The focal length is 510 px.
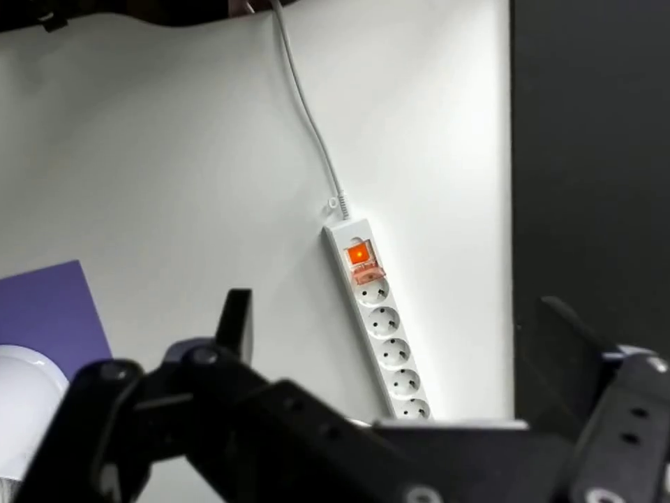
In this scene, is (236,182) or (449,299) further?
(449,299)

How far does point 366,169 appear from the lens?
1.966 ft

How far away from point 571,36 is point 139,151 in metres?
0.51

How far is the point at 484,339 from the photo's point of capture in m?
0.68

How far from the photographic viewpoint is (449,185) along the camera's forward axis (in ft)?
2.05

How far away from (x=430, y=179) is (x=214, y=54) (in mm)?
283

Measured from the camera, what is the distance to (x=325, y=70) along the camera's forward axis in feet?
1.86

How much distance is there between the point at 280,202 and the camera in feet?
1.92

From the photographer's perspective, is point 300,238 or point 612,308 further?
point 612,308

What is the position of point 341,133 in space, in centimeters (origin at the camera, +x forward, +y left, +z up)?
(58.4, -0.7, 13.4)

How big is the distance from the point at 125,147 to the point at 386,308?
0.35 metres

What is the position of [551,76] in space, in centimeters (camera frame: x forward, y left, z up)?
(61.8, -25.0, 20.3)

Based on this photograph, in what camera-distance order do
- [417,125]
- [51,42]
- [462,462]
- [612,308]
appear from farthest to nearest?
[612,308] → [417,125] → [51,42] → [462,462]

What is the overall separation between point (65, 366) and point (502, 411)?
0.56m

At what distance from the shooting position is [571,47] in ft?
2.02

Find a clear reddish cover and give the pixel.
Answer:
(369,274)

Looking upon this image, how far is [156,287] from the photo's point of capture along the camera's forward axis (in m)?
0.57

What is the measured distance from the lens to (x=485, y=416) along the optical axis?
0.70 meters
